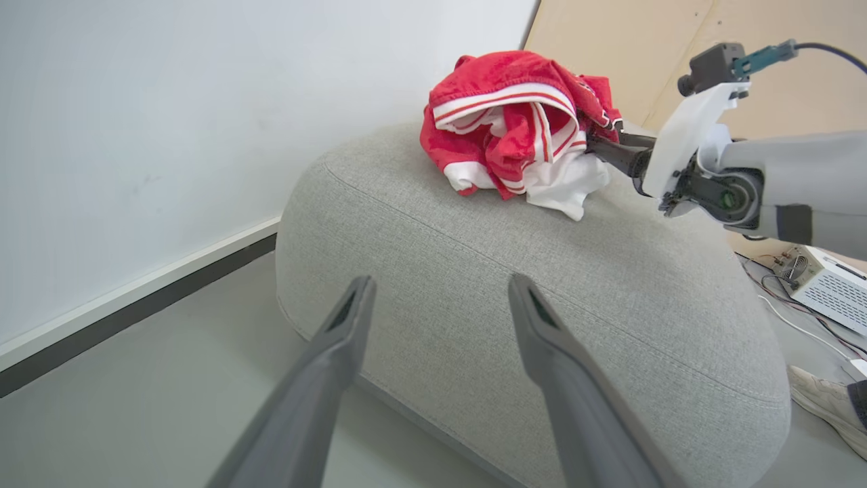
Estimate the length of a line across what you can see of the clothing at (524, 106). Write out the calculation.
Physical size: about 12.7 cm
Opposite edges: (505, 198), (536, 54)
Size in the image = sqrt((536 - 505)^2 + (198 - 54)^2) = 147 px
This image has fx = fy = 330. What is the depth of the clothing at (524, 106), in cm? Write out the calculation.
Distance = focal length * physical size / size in the image = 330 * 12.7 / 147 = 28.5 cm
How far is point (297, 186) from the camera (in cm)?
35.8
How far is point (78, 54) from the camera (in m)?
0.295
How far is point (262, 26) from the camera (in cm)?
44.3
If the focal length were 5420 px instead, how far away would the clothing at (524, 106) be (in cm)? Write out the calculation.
Distance = focal length * physical size / size in the image = 5420 * 12.7 / 147 = 468.3 cm
